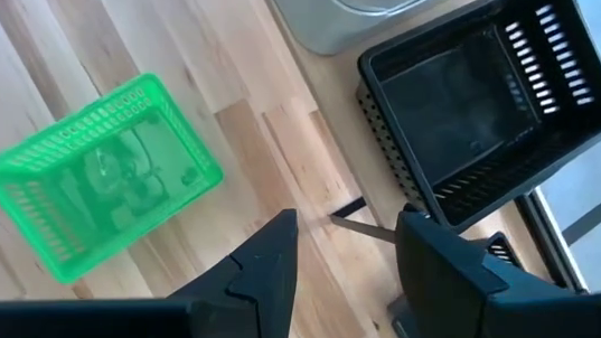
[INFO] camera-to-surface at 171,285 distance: 0.364 metres
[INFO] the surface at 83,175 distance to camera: 0.351 metres
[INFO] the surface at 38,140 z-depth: 0.300 metres
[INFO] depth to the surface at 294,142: 0.396 metres
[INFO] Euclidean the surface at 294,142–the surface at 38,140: 0.228 metres
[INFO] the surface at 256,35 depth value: 0.393 metres
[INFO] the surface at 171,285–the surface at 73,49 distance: 0.249 metres
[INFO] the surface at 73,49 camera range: 0.355 metres
